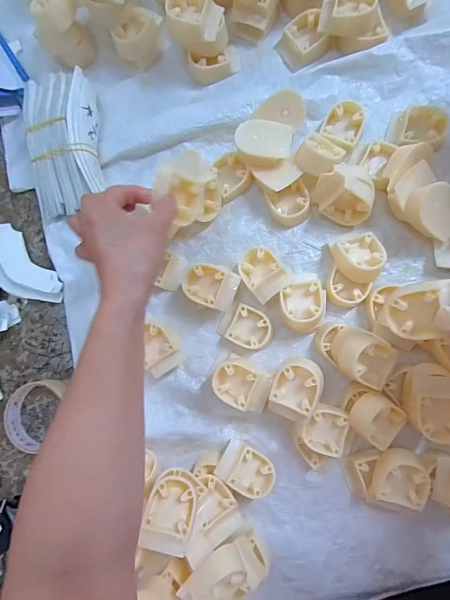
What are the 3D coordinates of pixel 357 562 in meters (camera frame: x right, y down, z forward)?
(0.145, 0.287, 0.370)

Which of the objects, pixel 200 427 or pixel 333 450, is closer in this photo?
pixel 333 450

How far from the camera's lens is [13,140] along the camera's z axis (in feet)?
1.530

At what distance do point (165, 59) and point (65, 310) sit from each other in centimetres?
35.7

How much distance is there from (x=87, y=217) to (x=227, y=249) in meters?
0.183

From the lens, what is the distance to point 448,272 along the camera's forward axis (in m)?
0.383

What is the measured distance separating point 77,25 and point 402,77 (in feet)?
1.385

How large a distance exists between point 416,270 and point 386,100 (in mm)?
211

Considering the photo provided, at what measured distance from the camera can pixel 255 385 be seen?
360mm

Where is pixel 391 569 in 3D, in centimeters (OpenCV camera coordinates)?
(18.2, 29.4, 36.9)

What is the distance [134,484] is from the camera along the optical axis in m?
0.242

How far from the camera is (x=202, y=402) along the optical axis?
0.410 meters

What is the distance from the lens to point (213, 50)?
408 millimetres

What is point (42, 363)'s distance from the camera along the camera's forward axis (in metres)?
0.442

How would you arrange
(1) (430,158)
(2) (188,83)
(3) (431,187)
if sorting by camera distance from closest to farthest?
(3) (431,187)
(1) (430,158)
(2) (188,83)

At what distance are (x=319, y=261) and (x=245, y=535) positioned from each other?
321 mm

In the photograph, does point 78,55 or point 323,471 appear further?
point 78,55

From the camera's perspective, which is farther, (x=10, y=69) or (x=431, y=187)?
(x=10, y=69)

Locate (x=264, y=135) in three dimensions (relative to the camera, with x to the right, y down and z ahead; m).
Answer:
(0.045, -0.189, 0.387)

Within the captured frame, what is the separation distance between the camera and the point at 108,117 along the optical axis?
0.449 m

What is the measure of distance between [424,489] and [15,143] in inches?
25.63

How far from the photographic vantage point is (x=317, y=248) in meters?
0.405

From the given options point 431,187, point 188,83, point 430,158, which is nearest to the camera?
point 431,187
